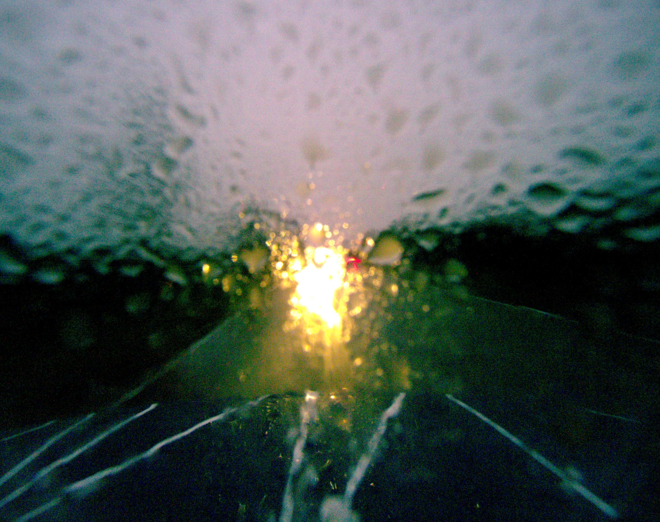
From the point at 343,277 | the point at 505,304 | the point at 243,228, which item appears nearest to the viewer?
the point at 505,304

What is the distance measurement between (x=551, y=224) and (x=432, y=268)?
9570 mm

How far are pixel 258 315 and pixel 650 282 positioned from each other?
11466 millimetres

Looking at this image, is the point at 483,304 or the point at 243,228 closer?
the point at 483,304

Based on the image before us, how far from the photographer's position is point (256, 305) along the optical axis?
370 inches

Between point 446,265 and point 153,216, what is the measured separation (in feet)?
62.6

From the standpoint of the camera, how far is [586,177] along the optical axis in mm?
11490

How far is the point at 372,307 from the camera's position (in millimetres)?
8855

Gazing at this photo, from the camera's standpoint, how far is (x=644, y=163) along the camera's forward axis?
1035 centimetres

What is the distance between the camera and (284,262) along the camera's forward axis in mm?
44643

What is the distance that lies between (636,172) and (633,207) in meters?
2.14

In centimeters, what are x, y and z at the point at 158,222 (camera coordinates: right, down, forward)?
(-646, -144, 958)

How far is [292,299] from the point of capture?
34.7 feet

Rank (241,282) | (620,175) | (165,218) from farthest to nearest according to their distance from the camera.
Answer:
(241,282) → (620,175) → (165,218)

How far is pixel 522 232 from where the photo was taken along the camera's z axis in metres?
14.4

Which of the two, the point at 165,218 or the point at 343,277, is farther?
the point at 343,277

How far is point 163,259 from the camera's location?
9551mm

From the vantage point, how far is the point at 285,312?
811 centimetres

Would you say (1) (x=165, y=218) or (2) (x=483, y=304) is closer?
(2) (x=483, y=304)

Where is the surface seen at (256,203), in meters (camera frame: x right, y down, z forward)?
(-7.69, -5.96, 27.03)

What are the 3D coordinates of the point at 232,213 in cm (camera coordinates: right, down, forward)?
(-992, -473, 2607)

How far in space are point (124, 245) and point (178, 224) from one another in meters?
2.93

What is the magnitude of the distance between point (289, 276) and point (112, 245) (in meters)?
16.9
